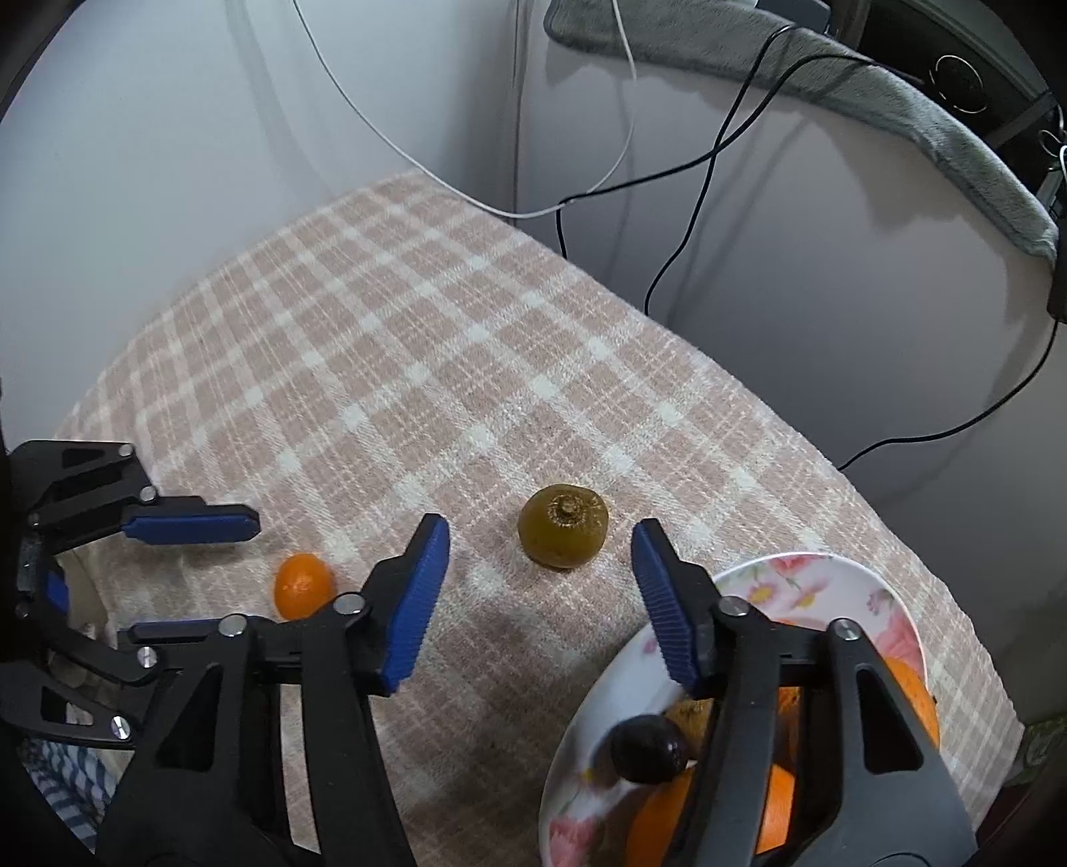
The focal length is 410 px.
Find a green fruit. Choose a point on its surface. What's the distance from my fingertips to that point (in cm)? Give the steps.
Where the fingertips would meet: at (540, 533), depth ≈ 12.9 cm
Green fruit: at (564, 525), depth ≈ 13.6 cm
Forward = object depth − fingertip depth = 13.6 − 12.9 = 0.7 cm
Right of the fingertips ≈ 0.8 cm
Down from the fingertips ≈ -0.1 cm
Distance = √(forward² + right² + down²) = √(0.7² + 0.8² + (-0.1)²) = 1.1 cm
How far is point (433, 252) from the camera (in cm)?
24.3
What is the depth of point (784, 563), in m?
0.124
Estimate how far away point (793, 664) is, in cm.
6.1
